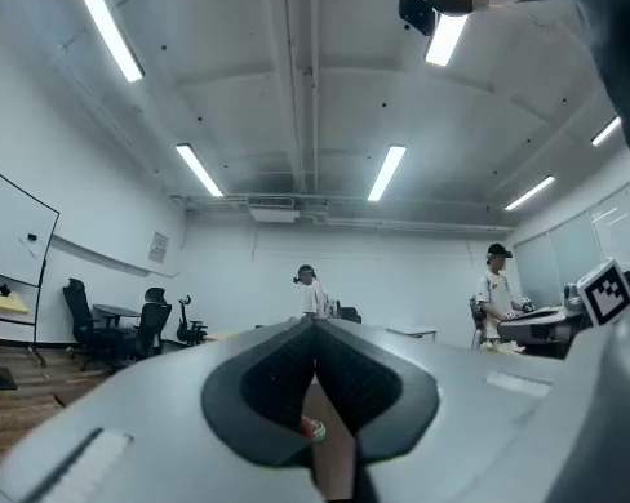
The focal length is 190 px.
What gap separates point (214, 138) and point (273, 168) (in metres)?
1.172

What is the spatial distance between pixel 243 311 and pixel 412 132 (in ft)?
14.781

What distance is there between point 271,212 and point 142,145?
2.655 m

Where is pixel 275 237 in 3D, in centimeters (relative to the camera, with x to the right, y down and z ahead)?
(-86.5, -29.1, 420.8)

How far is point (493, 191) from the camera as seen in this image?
377.5cm

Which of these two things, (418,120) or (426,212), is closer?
(418,120)

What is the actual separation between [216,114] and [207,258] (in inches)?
118.46

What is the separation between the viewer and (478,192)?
3900 mm

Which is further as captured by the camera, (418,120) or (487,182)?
(487,182)

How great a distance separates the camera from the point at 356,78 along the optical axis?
5.795 feet

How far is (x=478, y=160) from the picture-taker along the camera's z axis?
2.889 m

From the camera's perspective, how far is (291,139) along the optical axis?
2.550 metres

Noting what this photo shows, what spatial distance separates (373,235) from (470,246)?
2594mm

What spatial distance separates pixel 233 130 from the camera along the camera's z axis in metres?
2.477

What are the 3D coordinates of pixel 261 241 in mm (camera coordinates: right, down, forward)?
(-1176, -201, 4182)

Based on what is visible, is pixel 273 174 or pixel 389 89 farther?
pixel 273 174

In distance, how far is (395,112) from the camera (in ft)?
7.313

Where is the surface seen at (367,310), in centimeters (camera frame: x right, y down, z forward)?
(104.1, 119.6, 381.1)

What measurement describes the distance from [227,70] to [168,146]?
1845 mm

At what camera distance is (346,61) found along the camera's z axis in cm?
156.6

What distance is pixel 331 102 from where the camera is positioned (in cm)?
213.1
